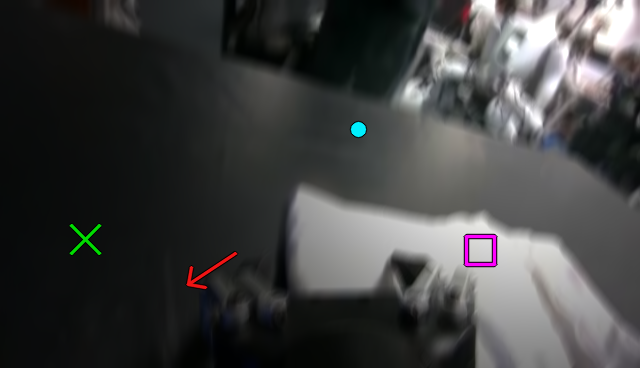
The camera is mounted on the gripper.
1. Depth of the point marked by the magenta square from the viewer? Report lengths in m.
approx. 0.295 m
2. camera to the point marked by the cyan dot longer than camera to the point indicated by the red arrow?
yes
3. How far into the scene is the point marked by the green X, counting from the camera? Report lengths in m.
approx. 0.208 m
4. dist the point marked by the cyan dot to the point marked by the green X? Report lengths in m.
approx. 0.337 m
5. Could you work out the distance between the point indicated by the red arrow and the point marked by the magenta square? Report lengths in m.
approx. 0.244 m
